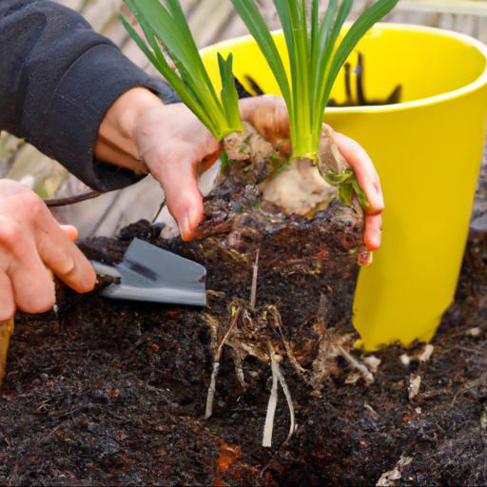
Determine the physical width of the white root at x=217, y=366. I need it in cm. 0.4
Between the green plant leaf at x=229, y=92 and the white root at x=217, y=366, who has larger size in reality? white root
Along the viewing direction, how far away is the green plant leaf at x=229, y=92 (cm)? 55.4
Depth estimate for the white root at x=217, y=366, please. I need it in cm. 60.3
